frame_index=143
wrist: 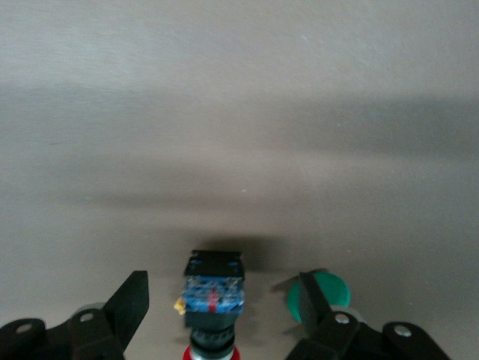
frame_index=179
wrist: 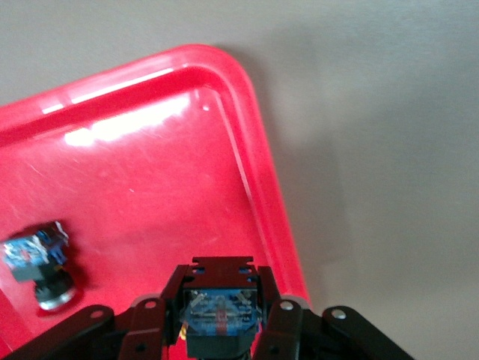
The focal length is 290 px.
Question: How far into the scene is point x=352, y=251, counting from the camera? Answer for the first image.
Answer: It's 7.5 inches away.

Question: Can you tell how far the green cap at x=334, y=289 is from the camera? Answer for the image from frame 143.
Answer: I'd say 7.0 inches.

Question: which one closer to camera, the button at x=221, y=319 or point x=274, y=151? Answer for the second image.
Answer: The nearer one is the button at x=221, y=319.

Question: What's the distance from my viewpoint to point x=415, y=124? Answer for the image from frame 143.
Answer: Looks like 6.5 inches.

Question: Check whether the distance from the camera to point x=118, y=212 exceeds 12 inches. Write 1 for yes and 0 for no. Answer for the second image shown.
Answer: 0

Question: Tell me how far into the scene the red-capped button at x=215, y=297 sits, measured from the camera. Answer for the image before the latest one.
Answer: Depth: 6.6 inches.

